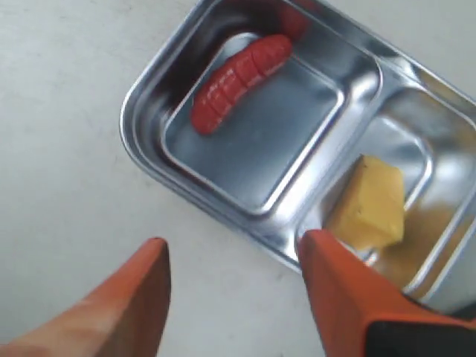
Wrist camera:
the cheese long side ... 0.062 m
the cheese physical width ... 0.043 m
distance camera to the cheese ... 0.232 m
